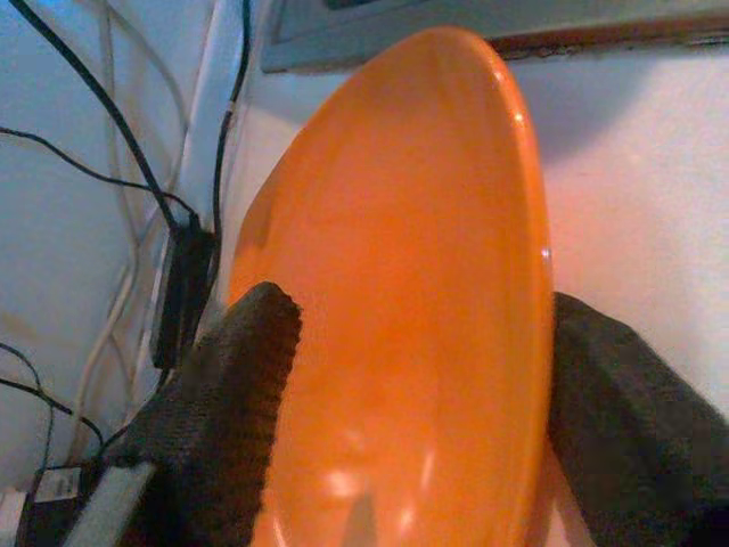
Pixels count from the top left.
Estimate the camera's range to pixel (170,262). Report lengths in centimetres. Around 42 cm.
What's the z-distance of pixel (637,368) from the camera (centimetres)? Around 7 cm.
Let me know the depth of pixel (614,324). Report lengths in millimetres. Around 81 mm.
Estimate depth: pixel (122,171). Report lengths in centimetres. Around 40 cm.
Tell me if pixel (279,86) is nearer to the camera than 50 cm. Yes.
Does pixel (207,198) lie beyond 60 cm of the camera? No.
